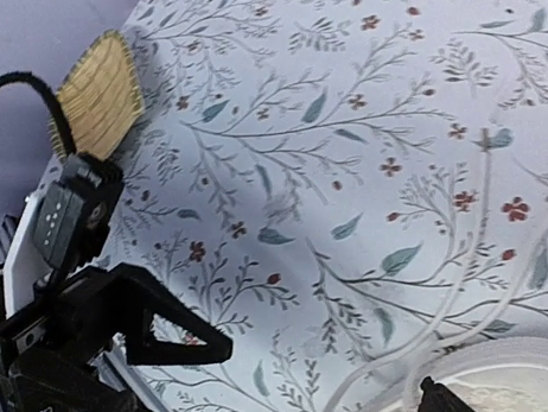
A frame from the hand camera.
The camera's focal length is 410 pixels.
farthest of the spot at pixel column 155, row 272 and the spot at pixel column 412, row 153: The spot at pixel column 155, row 272.
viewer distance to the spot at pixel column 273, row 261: 12.1 inches.
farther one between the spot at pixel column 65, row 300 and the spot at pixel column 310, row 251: The spot at pixel column 310, row 251.
